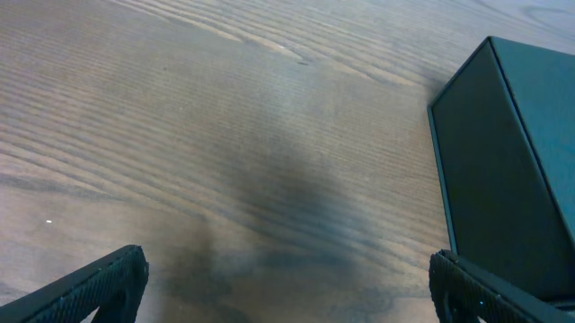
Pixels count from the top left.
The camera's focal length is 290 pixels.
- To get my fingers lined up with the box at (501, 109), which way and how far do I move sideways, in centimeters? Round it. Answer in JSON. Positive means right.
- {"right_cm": 14}
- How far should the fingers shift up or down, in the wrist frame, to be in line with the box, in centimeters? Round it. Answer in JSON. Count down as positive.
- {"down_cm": -2}
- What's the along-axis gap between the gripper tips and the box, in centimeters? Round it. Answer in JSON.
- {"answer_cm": 11}
